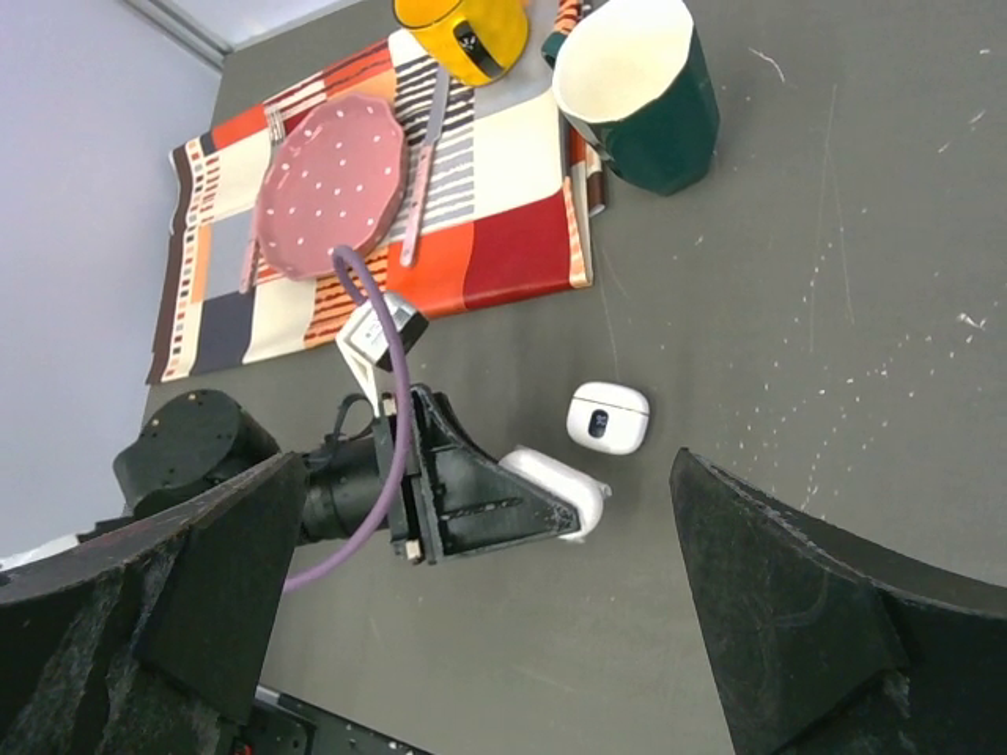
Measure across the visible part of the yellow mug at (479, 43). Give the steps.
True span ≈ 9.0 cm
Opposite edges: (420, 43), (526, 43)
Apparent span = 526 − 420 = 106 px
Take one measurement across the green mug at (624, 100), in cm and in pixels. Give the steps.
True span ≈ 8.5 cm
Opposite edges: (565, 117), (709, 78)
Apparent span = √((709 − 565)² + (117 − 78)²) = 149 px
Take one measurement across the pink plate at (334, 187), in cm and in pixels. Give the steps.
True span ≈ 19.3 cm
Opposite edges: (289, 277), (378, 100)
Apparent span = √((378 − 289)² + (277 − 100)²) = 198 px
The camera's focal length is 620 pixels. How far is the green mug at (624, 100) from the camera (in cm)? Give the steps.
Distance = focal length × true span ÷ apparent span = 620 × 8.5 ÷ 149 = 35.4 cm
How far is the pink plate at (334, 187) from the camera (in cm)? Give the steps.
Distance = focal length × true span ÷ apparent span = 620 × 19.3 ÷ 198 = 60.4 cm
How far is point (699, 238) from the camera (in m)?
0.419
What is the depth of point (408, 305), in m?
0.367
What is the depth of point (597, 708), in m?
0.385
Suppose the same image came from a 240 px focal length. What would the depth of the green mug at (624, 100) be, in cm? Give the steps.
Distance = focal length × true span ÷ apparent span = 240 × 8.5 ÷ 149 = 13.7 cm
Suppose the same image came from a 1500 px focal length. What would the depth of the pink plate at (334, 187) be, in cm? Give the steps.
Distance = focal length × true span ÷ apparent span = 1500 × 19.3 ÷ 198 = 146.2 cm
